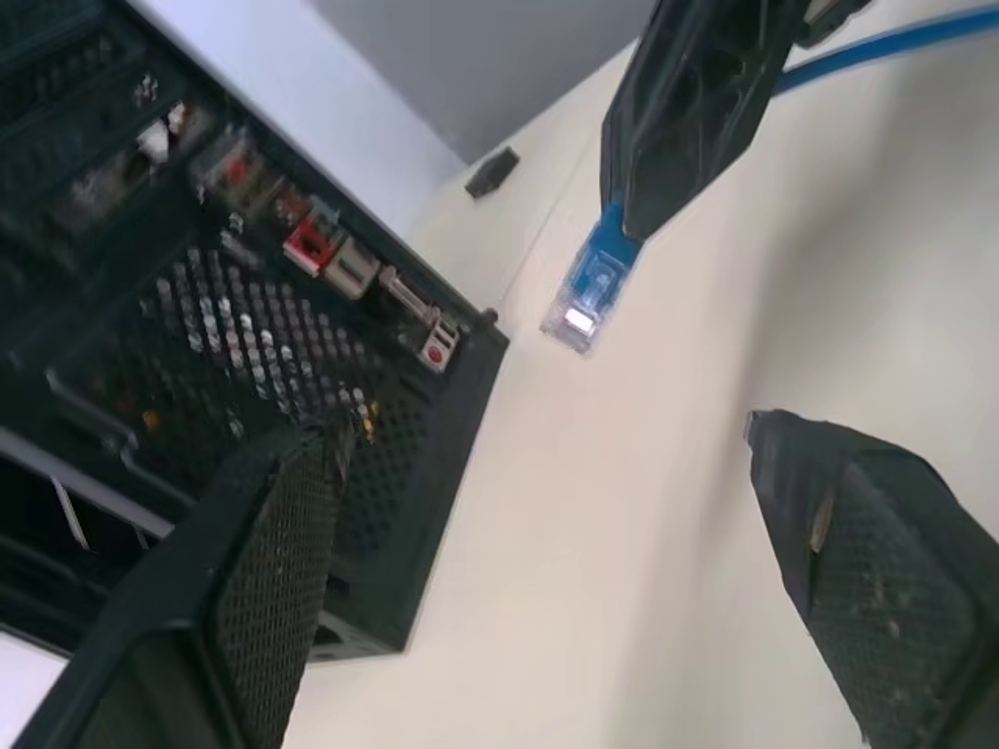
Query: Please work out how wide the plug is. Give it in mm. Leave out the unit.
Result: 11
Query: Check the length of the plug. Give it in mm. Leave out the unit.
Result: 26
